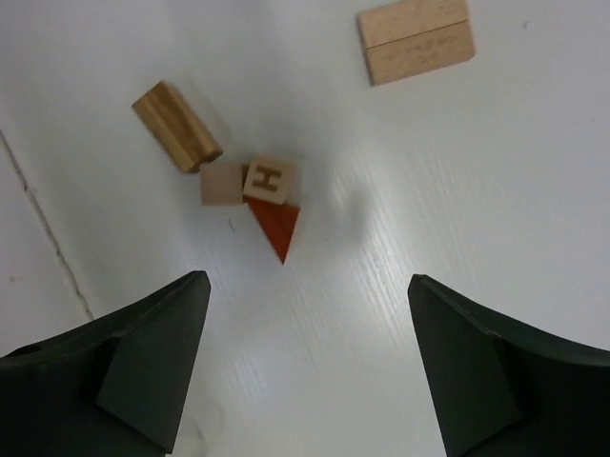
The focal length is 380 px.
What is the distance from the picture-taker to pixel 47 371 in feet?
0.203

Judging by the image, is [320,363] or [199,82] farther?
[320,363]

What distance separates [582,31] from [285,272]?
28.6cm

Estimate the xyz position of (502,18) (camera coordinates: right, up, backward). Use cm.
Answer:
(14.0, 15.8, -27.3)

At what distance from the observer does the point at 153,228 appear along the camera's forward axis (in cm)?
29.9

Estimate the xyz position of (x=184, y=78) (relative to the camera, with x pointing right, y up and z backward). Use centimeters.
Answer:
(-9.7, 11.7, -28.2)

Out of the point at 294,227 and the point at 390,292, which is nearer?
the point at 294,227

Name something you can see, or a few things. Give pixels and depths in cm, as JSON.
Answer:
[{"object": "pale flat block", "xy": [416, 40], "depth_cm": 26.4}, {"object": "darker tan block", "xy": [176, 127], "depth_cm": 26.0}, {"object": "tan cube", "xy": [221, 184], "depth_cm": 26.5}, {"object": "H-marked cube", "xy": [269, 180], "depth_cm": 26.4}, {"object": "reddish wedge", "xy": [277, 228], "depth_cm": 27.0}]

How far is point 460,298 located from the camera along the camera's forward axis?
115mm

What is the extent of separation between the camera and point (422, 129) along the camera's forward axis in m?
0.285

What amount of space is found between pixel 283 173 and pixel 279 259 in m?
0.062

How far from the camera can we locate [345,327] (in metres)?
0.309

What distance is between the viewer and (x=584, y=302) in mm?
302

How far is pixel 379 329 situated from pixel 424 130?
0.533 feet

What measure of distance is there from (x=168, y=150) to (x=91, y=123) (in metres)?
0.079

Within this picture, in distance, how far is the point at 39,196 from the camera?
0.970 ft

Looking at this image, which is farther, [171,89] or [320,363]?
[320,363]

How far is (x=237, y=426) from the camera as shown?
1.059 feet
